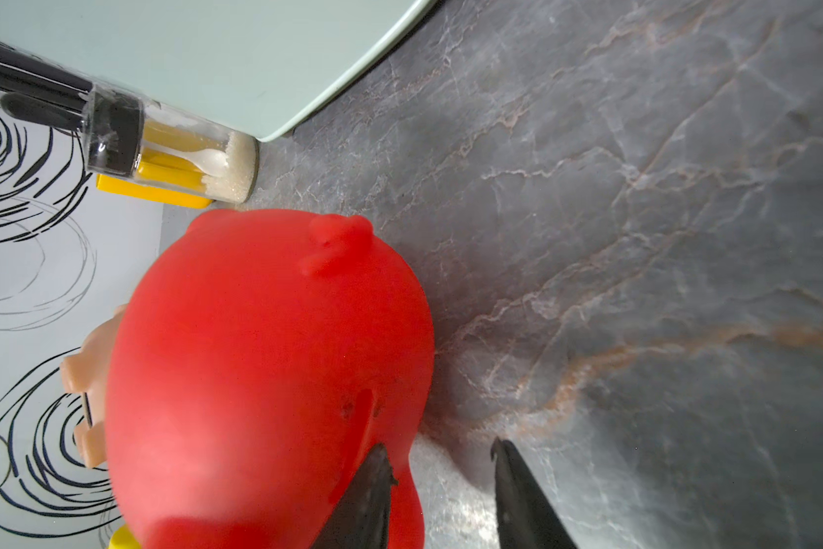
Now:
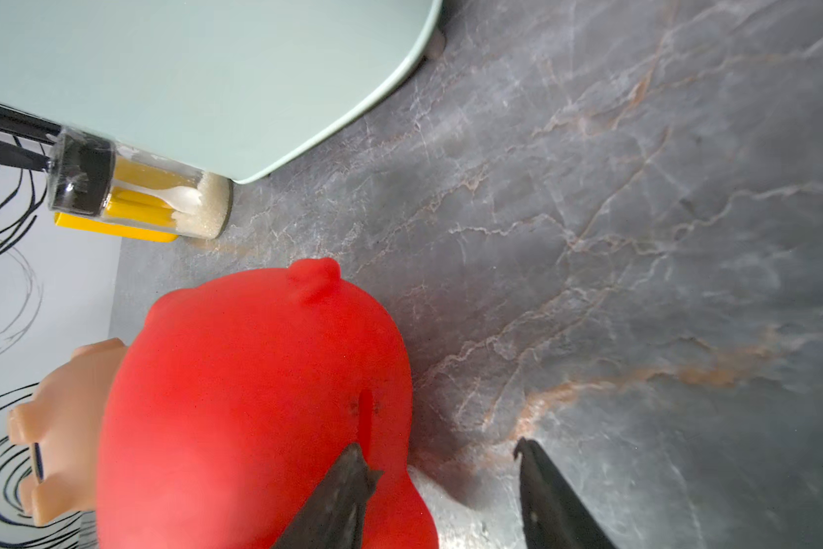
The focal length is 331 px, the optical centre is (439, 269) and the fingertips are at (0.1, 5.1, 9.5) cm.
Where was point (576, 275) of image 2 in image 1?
[637, 218]
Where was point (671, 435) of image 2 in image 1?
[758, 410]
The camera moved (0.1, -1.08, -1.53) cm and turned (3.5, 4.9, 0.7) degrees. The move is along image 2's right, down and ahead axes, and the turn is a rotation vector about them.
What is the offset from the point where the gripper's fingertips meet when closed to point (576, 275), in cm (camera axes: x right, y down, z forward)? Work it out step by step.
Match in image 1: (637, 218)
Lens distortion: small, but non-square pixels can throw off triangulation
Estimated depth ~ 12.1 cm
Right of the camera = (x - centre x) * depth / focal length = (576 - 439) * 12.1 / 331 = 5.0 cm
Down from the camera = (y - centre y) * depth / focal length = (275 - 269) * 12.1 / 331 = 0.2 cm
Offset = (right, down, depth) - fingertips = (5.0, 0.2, 12.1) - (0.1, 5.1, 9.5) = (4.9, -4.9, 2.6) cm
Is that point where the fingertips would close? no
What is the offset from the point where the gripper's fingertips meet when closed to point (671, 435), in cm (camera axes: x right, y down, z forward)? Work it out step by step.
Match in image 1: (758, 410)
Lens distortion: small
With the camera's turn undone = (758, 410) rotated by (-3.5, -4.9, -0.7) degrees = (717, 419)
Disparity in x = 717 - 671 = 46 px
Pixels from centre = 717 - 439 = 278 px
Depth = (focal length * move right - pixels from centre * move ahead) / disparity = (331 * 0.1 - 278 * (-1.53)) / 46 = (33.1 - (-425.34)) / 46 = 458.44 / 46 = 10.0 cm
Right of the camera ~ 7.0 cm
Down from the camera ~ 4.7 cm
Offset = (right, down, depth) - fingertips = (7.0, 4.7, 10.0) - (0.1, 5.1, 9.5) = (6.9, -0.4, 0.5) cm
Is that point where the fingertips would close? no
